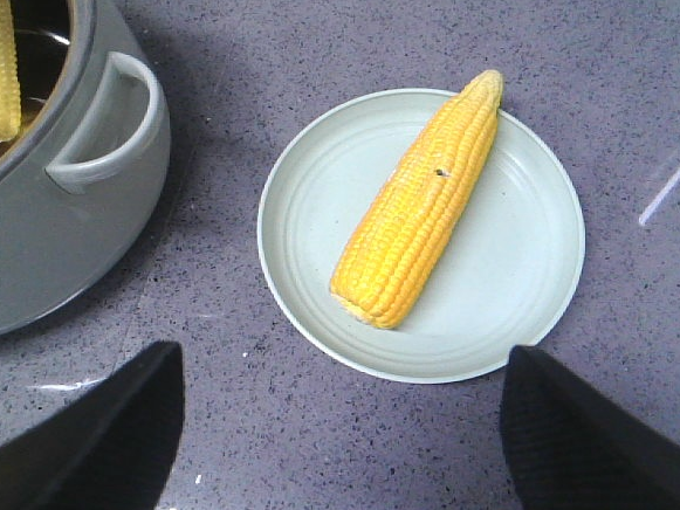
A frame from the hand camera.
1. For point (207, 366) and point (18, 481), which is farther from the camera?
point (207, 366)
2. the depth at point (419, 293)? I need it in millimeters. No need to be exact.
357
3. Estimate how far from the lens point (91, 153) is. I need it in millimeters. No need to be exact.
282
4. Estimate the camera's range to point (139, 95). I need it in millimeters. No need to be exact.
307
5. Determine whether point (561, 471) is positioned at a distance of less than 220 millimetres from the camera. Write 1 for yes and 0 for no.
1
6. Where along the depth axis is point (70, 105), counting from the camera? I need it in millimeters. No need to be exact.
268
7. In three-dimensional space, how far apart are point (419, 293) and point (139, 95)? I need it in millimeters. No need to be exact.
194
